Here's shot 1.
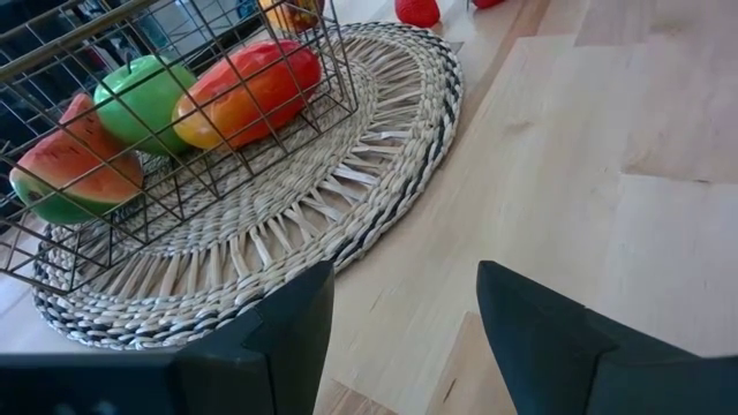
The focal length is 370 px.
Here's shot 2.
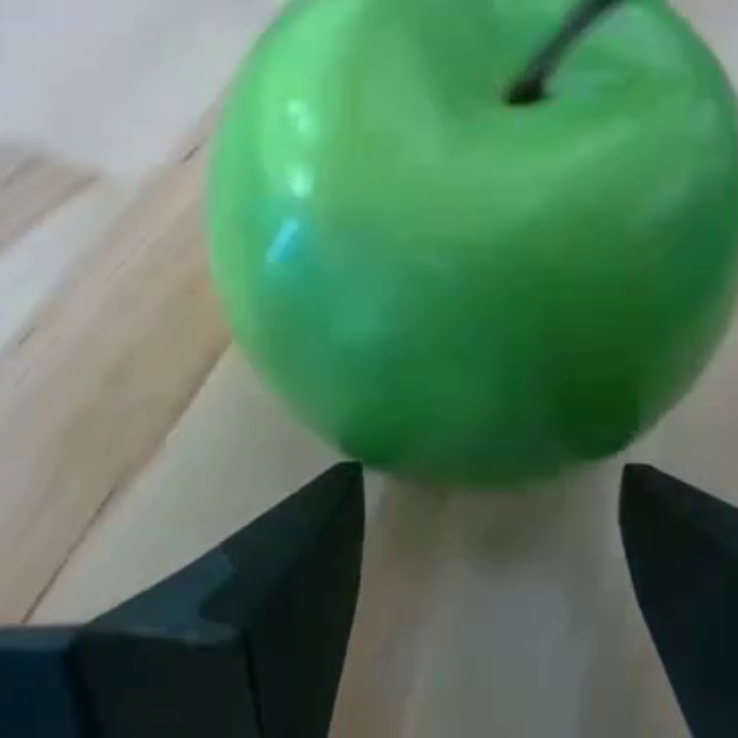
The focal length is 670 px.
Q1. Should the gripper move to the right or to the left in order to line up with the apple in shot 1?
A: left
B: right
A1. A

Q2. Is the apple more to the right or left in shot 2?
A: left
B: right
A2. B

